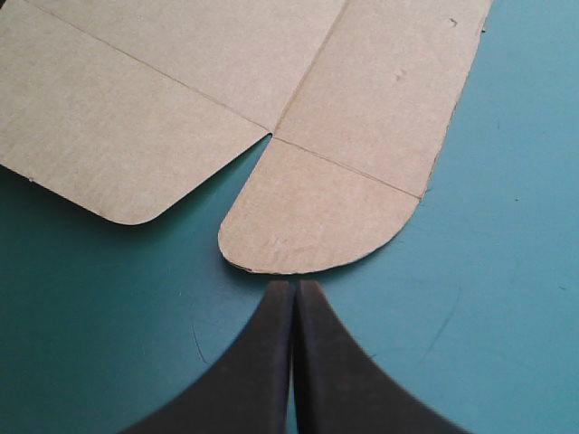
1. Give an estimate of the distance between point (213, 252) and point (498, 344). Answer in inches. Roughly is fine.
6in.
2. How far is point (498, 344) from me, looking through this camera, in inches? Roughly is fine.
8in.
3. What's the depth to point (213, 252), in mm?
234mm.
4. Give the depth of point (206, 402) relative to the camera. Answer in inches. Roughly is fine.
3in.
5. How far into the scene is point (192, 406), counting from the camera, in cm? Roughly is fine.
7cm.
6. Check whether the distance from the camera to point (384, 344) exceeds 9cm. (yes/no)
Yes.
